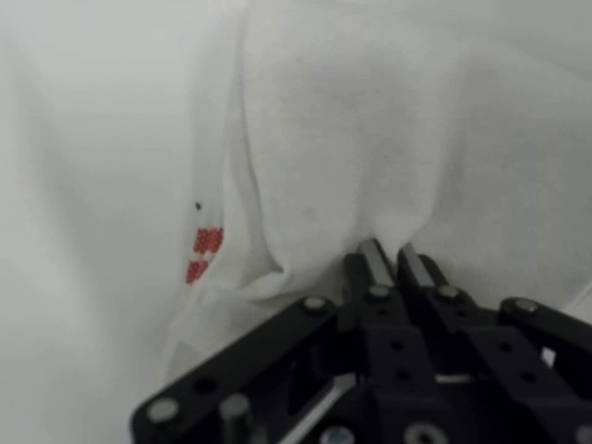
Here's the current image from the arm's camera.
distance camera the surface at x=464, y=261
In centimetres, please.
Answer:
15.9
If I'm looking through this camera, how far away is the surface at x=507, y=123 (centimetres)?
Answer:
15.3
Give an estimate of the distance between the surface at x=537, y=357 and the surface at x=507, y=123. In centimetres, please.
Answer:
8.8
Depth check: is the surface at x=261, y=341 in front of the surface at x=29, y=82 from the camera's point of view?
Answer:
Yes.
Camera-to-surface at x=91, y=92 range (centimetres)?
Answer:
17.1
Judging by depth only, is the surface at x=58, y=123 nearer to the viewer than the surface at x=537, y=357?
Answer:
No.
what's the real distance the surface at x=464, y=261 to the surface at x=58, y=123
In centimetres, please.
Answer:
16.0
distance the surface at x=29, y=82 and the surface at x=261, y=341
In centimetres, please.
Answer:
13.8
